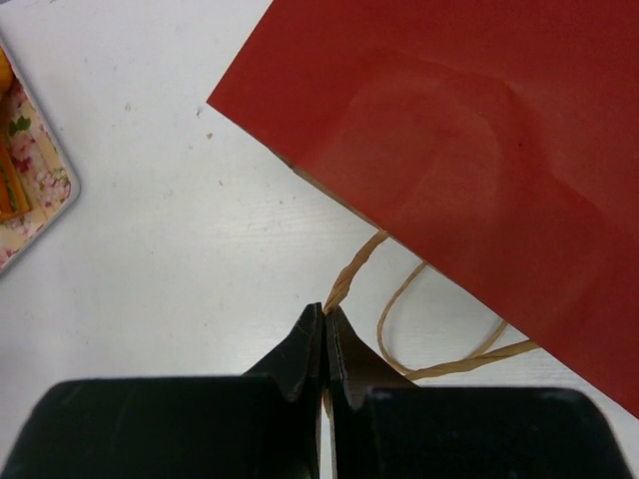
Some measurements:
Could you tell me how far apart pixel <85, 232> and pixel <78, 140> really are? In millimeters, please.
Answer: Roughly 102 millimeters.
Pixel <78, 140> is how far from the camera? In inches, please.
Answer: Pixel <78, 140> sits about 17.0 inches away.
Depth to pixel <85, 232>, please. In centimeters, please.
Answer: I'd estimate 43.2 centimeters.
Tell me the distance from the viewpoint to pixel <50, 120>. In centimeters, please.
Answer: Pixel <50, 120> sits about 44.3 centimeters away.
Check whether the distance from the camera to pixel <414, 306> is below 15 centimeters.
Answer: No
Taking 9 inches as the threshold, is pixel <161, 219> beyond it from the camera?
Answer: Yes
